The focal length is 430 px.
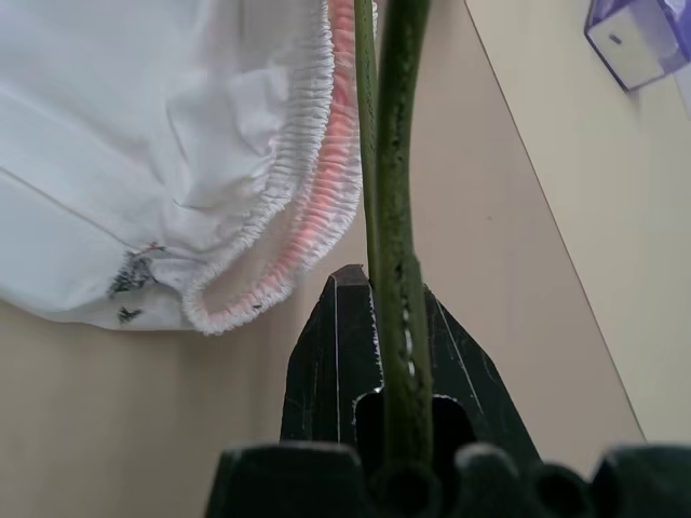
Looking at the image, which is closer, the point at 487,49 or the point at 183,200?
the point at 183,200

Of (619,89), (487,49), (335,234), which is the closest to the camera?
(335,234)

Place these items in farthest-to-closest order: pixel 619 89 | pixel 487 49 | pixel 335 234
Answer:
pixel 619 89 → pixel 487 49 → pixel 335 234

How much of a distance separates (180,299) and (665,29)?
50.3cm

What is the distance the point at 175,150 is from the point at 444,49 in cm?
22.6

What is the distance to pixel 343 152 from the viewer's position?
0.124 meters

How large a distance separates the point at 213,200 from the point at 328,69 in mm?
55

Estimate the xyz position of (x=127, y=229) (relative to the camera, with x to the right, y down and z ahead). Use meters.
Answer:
(-0.067, -0.009, 0.133)

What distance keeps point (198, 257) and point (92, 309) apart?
0.038 meters

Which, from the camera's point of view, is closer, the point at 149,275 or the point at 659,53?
the point at 149,275

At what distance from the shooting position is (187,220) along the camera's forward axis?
13.8cm

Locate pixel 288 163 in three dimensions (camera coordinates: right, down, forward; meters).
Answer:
(-0.016, -0.029, 0.130)

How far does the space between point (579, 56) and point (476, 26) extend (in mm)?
177

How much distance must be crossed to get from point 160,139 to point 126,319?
62 millimetres

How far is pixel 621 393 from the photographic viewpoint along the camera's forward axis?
1.139 feet

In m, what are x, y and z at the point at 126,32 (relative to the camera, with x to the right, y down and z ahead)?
(-0.081, -0.084, 0.158)

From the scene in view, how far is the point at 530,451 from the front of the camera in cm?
5.8

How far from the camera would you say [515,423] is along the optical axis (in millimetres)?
61

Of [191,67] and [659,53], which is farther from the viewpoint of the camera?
[659,53]

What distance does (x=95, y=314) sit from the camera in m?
0.137

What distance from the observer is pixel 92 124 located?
0.467 ft

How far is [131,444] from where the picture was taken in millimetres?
140

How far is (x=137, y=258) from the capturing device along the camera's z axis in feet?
0.427
